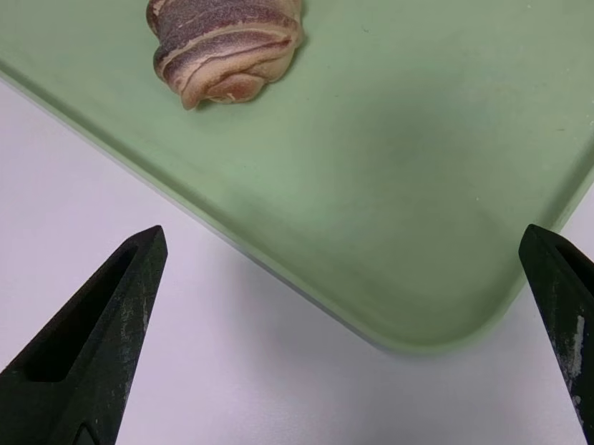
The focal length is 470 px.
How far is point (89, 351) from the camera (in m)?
0.078
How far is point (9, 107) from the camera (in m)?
0.260
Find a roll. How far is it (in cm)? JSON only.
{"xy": [226, 42], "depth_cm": 18.4}
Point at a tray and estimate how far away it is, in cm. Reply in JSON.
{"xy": [412, 142], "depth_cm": 19.6}
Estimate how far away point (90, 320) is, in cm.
8.8
